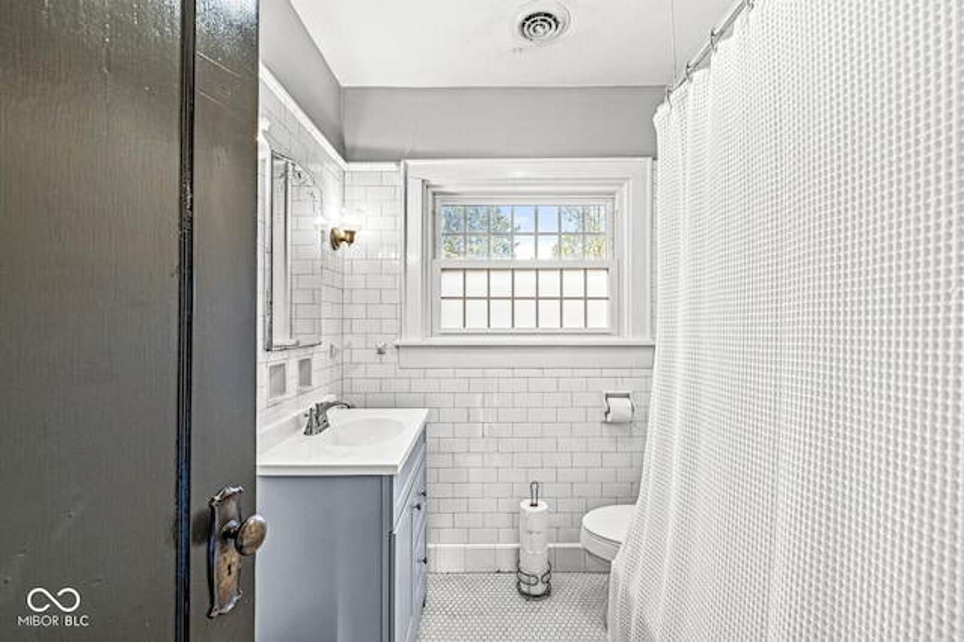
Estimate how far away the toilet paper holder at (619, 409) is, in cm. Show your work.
Opposite edges: (619, 391), (619, 423)
Physical span ~ 16.5 cm
Apparent span = 423 - 391 = 32 px
Focal length ~ 540 px
Distance from the camera = focal length * physical span / apparent span = 540 * 16.5 / 32 = 278.4 cm
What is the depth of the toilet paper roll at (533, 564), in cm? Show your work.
Opposite edges: (517, 562), (549, 562)
Physical span ~ 15.1 cm
Apparent span = 549 - 517 = 32 px
Distance from the camera = focal length * physical span / apparent span = 540 * 15.1 / 32 = 254.8 cm
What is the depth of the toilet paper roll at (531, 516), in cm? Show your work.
Opposite edges: (529, 499), (529, 533)
Physical span ~ 15.9 cm
Apparent span = 533 - 499 = 34 px
Distance from the camera = focal length * physical span / apparent span = 540 * 15.9 / 34 = 252.5 cm
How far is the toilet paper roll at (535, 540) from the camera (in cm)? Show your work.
Opposite edges: (518, 541), (548, 541)
Physical span ~ 14.0 cm
Apparent span = 548 - 518 = 30 px
Distance from the camera = focal length * physical span / apparent span = 540 * 14.0 / 30 = 252.0 cm
